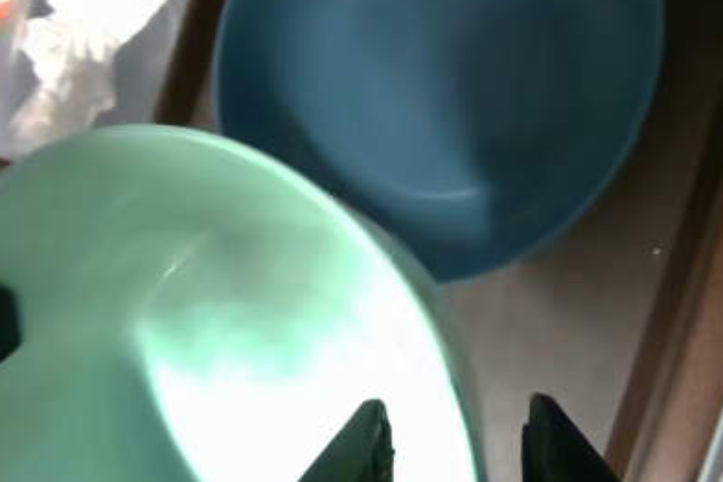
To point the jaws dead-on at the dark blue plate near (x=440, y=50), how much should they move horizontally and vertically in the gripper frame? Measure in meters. 0.004m left, then 0.029m up
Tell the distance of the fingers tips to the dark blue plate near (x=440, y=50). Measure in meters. 0.234m
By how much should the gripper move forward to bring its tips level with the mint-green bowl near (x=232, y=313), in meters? 0.049m
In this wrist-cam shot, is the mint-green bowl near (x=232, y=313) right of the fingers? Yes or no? no
